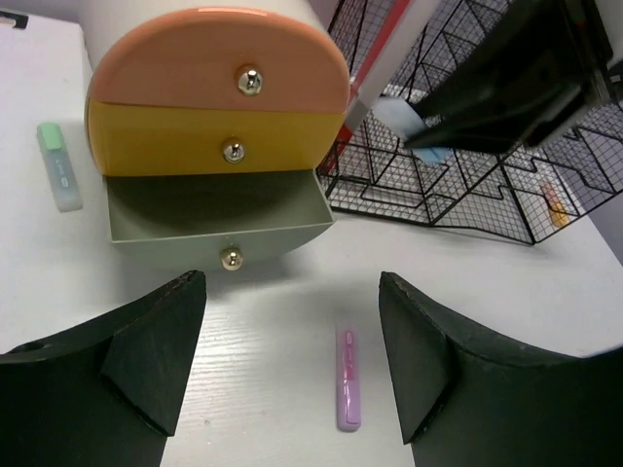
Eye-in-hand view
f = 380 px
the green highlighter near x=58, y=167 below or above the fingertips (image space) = above
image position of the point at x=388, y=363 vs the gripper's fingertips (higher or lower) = lower
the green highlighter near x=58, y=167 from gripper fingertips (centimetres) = 39.4
